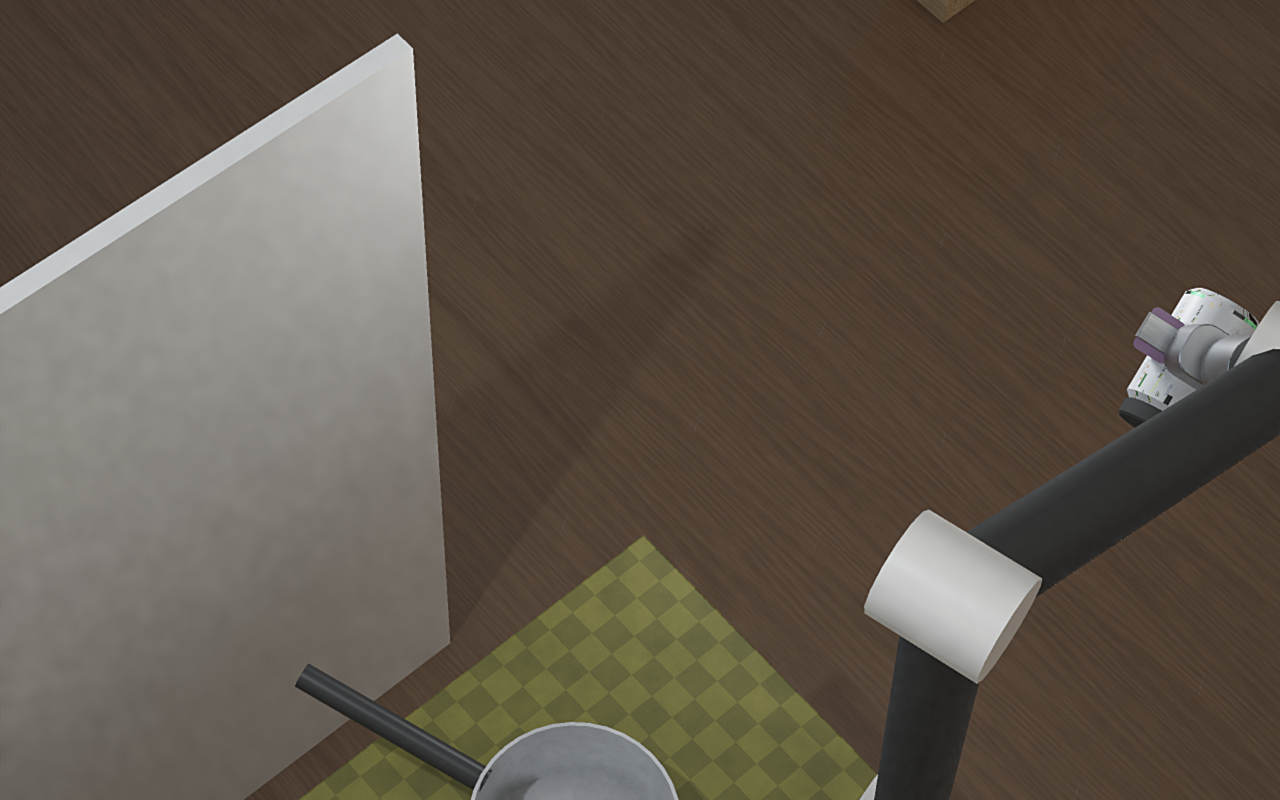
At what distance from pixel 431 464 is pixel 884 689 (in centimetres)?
68.9

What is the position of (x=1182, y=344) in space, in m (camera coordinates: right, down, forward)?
(0.405, -0.041, 1.890)

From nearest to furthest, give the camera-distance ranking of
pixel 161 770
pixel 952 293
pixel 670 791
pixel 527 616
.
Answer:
1. pixel 670 791
2. pixel 161 770
3. pixel 527 616
4. pixel 952 293

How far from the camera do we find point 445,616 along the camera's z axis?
2.95 m

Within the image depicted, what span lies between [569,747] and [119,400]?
18.65 inches

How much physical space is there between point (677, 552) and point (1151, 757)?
2.013 feet

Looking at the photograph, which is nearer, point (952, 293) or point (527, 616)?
point (527, 616)

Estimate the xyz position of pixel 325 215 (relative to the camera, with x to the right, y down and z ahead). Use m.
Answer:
(-0.266, -0.156, 2.140)

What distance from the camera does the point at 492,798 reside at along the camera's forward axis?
2.09 metres

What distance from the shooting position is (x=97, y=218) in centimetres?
331.0

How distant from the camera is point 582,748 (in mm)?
2094

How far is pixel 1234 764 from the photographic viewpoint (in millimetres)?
2973

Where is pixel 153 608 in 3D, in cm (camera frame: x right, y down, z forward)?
(-46.5, 19.9, 241.8)

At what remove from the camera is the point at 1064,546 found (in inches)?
59.74

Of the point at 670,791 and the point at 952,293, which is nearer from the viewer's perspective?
the point at 670,791

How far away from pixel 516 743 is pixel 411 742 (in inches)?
3.35

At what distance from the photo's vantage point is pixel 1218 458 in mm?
1636

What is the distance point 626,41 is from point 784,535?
79.1 cm

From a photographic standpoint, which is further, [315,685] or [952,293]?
[952,293]

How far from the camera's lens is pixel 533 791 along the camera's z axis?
2.12 metres

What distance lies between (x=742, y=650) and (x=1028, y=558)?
28.82 inches

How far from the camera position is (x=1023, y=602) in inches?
57.38

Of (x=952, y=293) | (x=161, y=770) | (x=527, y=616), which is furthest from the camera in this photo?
(x=952, y=293)
